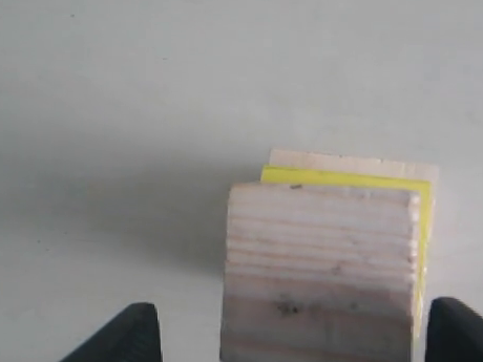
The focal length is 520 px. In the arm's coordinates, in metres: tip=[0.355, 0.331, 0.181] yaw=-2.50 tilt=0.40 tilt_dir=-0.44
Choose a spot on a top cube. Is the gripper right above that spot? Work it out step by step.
Top cube: at (319, 279)
Spot straight below the gripper: (301, 325)
Error right in the picture ≈ 0.005 m
Error up in the picture ≈ 0.011 m
Picture right, in the arm's axes = (cos(yaw), sin(yaw)) = (cos(-2.50), sin(-2.50)) = (-0.801, -0.598)
Picture up, in the arm's axes = (-sin(yaw), cos(yaw)) = (0.598, -0.801)
Move = error right × picture right + error up × picture up = 0.005 × (-0.801, -0.598) + 0.011 × (0.598, -0.801) = (0.003, -0.012) m
Target = tip + move = (0.355, 0.331) + (0.003, -0.012) = (0.358, 0.319) m
Distance to move = √(0.003² + (-0.012)²) = 0.012 m
Lined up (within 0.02 m)? 0.012 < 0.02, so yes
